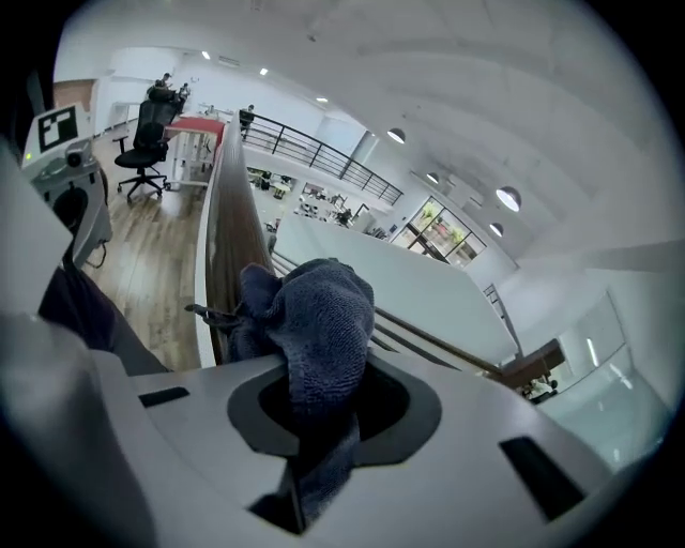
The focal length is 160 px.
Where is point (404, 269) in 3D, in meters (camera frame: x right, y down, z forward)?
(0.594, -0.025, 1.485)

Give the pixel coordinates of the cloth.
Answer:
(316, 322)

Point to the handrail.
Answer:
(227,241)

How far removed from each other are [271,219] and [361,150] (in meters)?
4.728

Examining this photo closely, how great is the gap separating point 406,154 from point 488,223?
3884mm

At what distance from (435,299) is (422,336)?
0.361 m

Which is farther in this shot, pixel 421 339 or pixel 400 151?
pixel 400 151

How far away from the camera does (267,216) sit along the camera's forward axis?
658.5cm

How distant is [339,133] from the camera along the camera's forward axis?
5.189 meters

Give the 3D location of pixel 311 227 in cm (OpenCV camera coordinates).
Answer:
(-50.2, -74.5, 262.9)

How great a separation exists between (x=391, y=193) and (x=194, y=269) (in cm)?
776.2

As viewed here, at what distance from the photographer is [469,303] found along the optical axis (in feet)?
3.487

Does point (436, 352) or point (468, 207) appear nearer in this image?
point (436, 352)

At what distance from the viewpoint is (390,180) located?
6.269 m

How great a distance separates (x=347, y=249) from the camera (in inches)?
80.25

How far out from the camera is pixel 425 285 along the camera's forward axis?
4.379 feet

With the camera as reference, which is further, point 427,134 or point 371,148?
point 371,148

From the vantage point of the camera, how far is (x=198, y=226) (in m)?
1.201

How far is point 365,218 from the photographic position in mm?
8170
